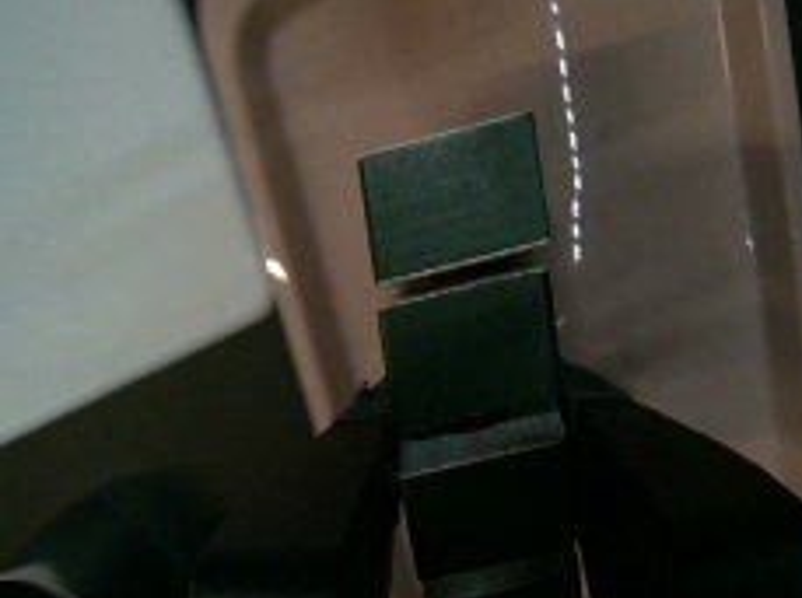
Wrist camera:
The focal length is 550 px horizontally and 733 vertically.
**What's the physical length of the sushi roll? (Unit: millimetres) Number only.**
32

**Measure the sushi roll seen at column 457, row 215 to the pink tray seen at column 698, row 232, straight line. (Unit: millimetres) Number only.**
106

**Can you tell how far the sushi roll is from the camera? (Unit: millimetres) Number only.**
98

